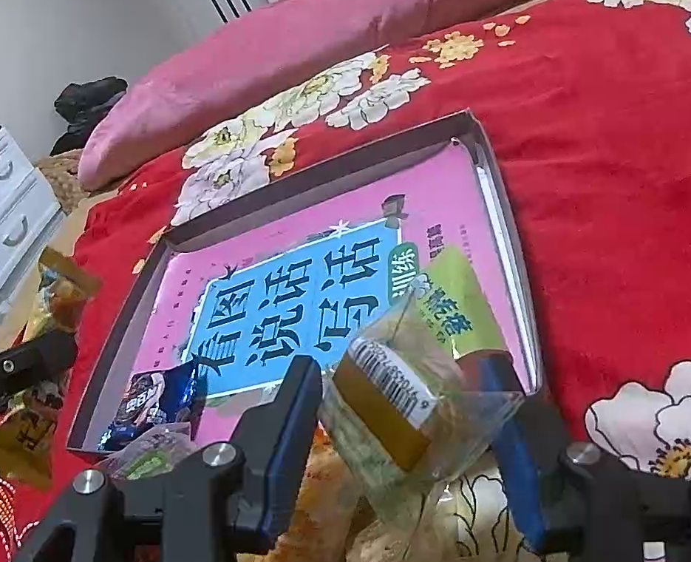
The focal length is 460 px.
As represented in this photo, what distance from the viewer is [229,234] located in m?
0.393

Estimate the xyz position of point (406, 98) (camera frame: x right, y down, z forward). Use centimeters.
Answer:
(5.2, -16.2, 37.9)

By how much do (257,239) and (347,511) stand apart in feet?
0.842

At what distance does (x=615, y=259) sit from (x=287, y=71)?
559 mm

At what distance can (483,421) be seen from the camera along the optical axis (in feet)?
0.297

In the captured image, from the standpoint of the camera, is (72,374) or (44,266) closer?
(44,266)

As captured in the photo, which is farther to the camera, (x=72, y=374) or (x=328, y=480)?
(x=72, y=374)

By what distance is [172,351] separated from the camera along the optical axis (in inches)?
12.82

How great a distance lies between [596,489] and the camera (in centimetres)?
6.2

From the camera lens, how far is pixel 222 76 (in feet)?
2.144

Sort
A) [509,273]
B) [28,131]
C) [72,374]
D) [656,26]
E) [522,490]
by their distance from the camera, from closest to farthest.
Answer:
1. [522,490]
2. [509,273]
3. [656,26]
4. [72,374]
5. [28,131]

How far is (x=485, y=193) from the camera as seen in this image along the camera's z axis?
10.51 inches

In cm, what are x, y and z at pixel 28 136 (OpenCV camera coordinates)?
(-161.4, -66.9, 177.5)

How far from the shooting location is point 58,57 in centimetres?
195.7

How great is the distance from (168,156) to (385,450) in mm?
678

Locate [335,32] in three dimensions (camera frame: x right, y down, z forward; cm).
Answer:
(-2.3, -36.1, 59.5)

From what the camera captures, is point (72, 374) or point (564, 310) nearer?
point (564, 310)

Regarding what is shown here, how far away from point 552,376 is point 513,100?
232mm

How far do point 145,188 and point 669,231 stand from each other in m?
0.618

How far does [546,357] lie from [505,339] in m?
0.022

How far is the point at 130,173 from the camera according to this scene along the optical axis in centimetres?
80.0

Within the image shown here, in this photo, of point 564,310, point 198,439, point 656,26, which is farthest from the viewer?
point 656,26

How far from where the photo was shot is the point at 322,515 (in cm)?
14.8
